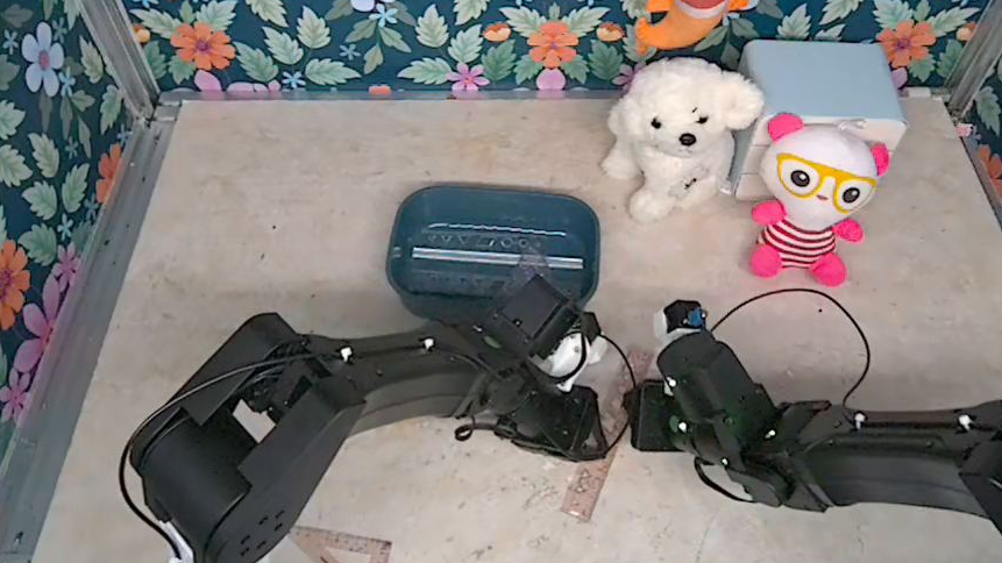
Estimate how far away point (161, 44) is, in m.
1.20
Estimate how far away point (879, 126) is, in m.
0.99
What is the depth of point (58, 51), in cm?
106.4
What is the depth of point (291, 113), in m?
1.23
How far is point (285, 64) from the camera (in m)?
1.23
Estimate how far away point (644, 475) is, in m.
0.88
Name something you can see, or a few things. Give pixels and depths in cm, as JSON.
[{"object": "brown triangle ruler", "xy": [318, 543], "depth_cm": 84.7}, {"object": "pink white plush doll", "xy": [822, 180], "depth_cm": 94.3}, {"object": "white plush dog", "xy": [674, 122], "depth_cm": 96.7}]
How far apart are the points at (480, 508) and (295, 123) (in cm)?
60.7
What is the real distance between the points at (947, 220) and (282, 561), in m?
0.89
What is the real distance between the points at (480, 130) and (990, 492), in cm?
81.9
